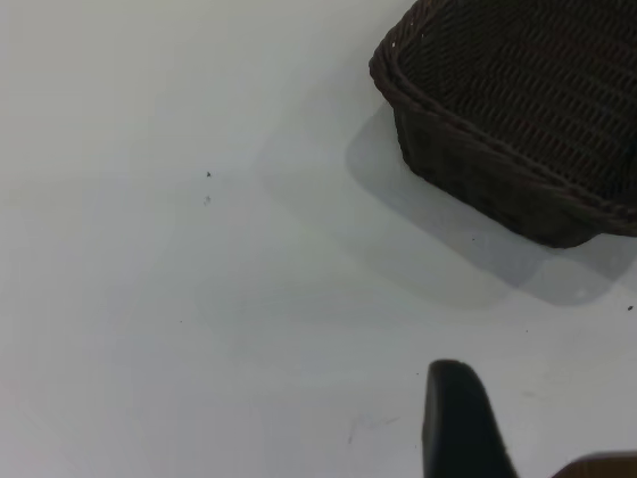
**Question:** Which has more distance from the camera: the point at (129, 430) or the point at (390, 15)?
**Answer:** point at (390, 15)

**Question:** What's the distance from my viewpoint to the point at (397, 261), in centimetres? Digits only.
**Answer:** 47.2

**Question:** The point at (166, 428) is how far from the camera, in centimetres? Digits only.
**Answer:** 42.1

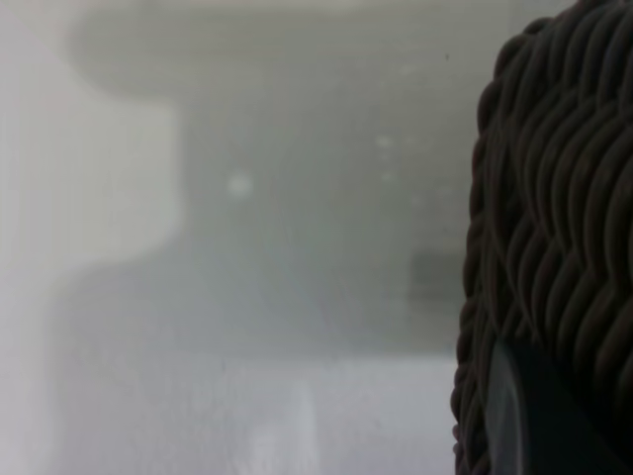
**Question:** What's the distance from my viewpoint to the point at (324, 219), in centimetres? Digits only.
**Answer:** 22.9

**Question:** The point at (239, 168) is how far from the camera, in centimetres? Digits only.
**Answer:** 21.9

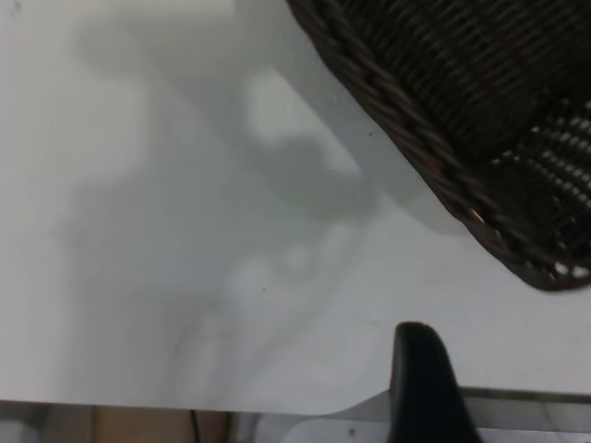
**Question:** What's the distance from my viewpoint to the point at (53, 70), in centimetres? Digits only.
**Answer:** 31.7

**Question:** The point at (365, 84) is how far from the camera, in centimetres? Digits only.
**Answer:** 24.4

